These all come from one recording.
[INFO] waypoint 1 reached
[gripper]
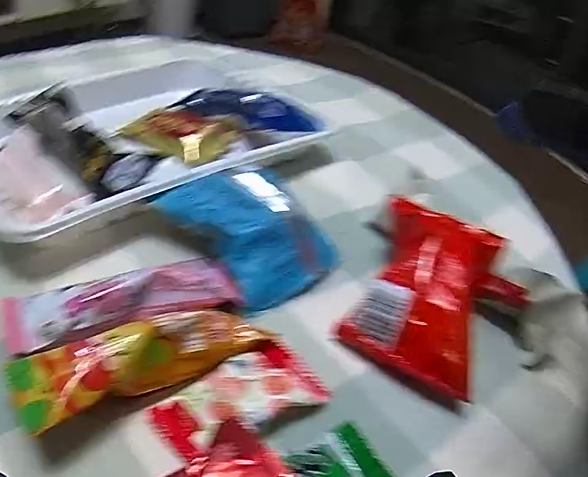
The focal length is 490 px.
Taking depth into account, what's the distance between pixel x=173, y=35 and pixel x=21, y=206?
Roughly 215.3 cm
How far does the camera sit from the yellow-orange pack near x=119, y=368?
Roughly 18.9 cm
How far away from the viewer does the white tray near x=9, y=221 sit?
Roughly 23.9 cm
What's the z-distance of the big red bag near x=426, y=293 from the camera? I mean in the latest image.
Roughly 25.1 cm
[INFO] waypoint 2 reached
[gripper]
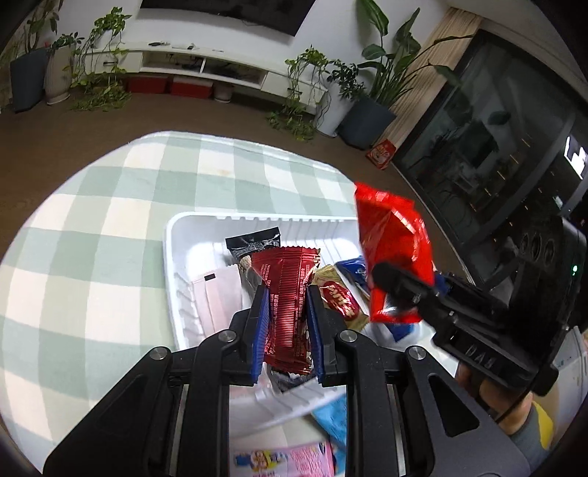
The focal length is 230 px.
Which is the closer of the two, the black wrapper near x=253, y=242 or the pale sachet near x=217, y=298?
The pale sachet
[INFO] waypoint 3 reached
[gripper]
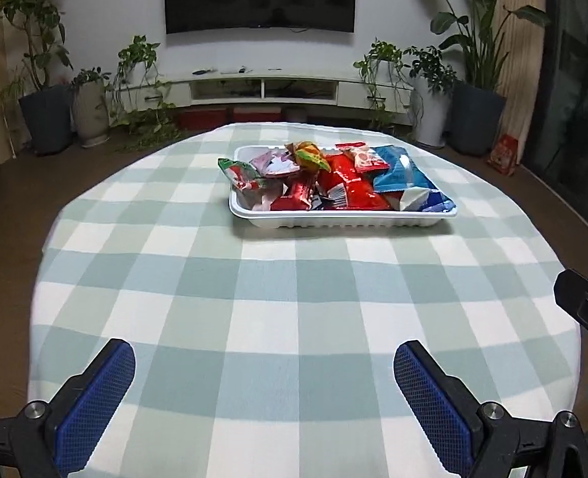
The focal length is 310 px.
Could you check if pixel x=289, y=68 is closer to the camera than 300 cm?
Yes
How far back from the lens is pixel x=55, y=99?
Roughly 164.6 cm
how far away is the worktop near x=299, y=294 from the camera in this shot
Roughly 27.3 cm
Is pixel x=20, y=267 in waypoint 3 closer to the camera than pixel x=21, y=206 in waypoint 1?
No
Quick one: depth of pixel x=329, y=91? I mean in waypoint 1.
Roughly 54.9 cm
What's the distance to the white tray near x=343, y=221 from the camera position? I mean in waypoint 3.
Roughly 35.0 cm
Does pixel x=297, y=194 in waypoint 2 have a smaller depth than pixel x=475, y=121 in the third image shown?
Yes
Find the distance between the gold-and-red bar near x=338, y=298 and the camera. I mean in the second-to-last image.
Roughly 23.9 cm
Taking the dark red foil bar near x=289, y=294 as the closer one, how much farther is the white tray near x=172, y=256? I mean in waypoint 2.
Roughly 6.0 cm
